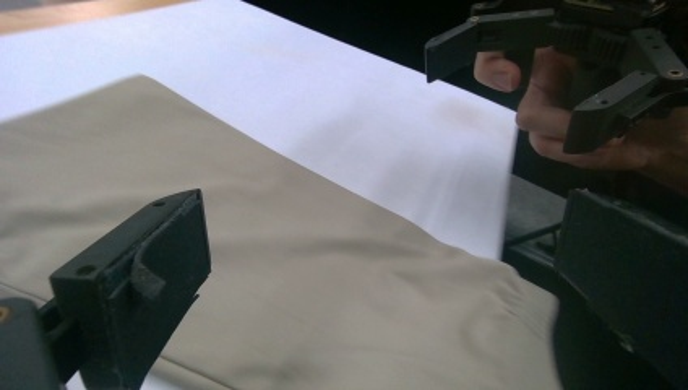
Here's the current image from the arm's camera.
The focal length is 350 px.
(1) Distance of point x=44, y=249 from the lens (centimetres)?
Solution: Roughly 19.3cm.
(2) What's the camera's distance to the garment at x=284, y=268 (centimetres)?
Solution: 22.1cm or so.
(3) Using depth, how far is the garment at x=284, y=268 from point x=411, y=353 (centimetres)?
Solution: Approximately 9.0cm.
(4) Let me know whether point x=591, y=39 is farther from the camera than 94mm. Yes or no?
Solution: yes
